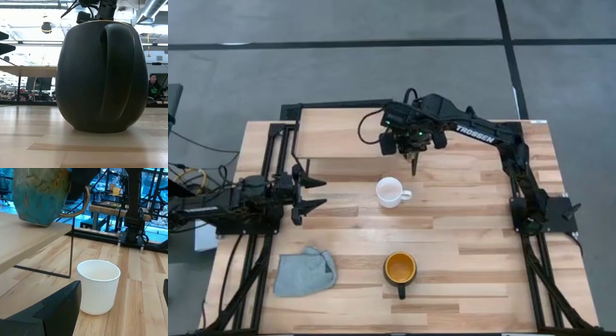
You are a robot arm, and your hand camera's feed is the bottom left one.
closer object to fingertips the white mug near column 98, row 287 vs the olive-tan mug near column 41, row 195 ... white mug
